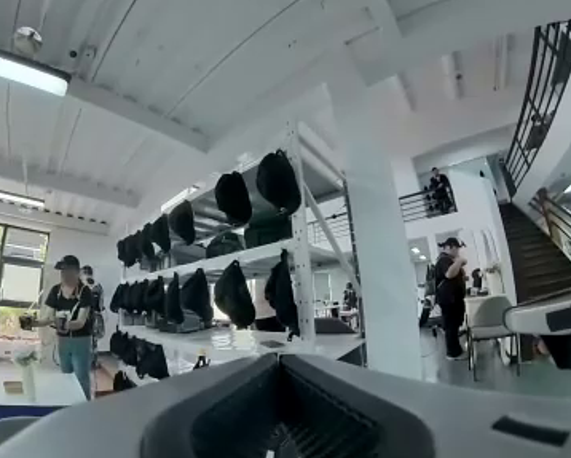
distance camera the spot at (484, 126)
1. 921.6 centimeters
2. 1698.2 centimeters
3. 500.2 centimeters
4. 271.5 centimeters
3
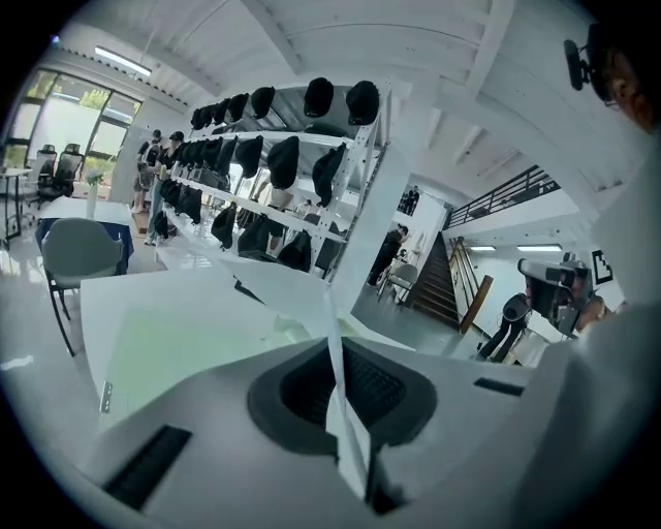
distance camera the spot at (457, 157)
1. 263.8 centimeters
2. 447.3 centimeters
2
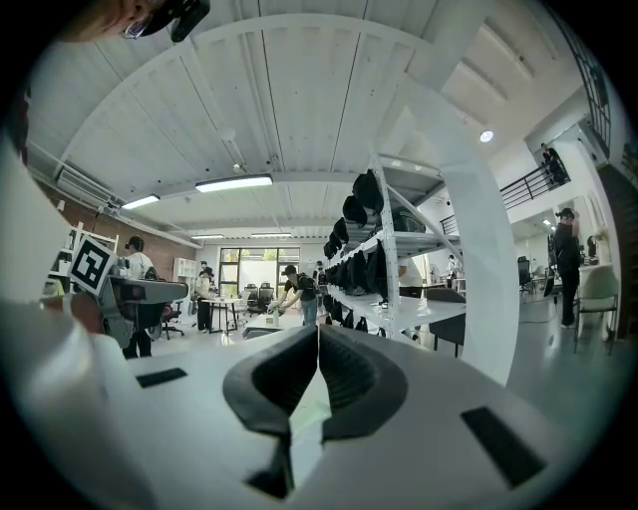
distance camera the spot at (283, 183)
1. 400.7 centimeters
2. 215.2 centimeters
2
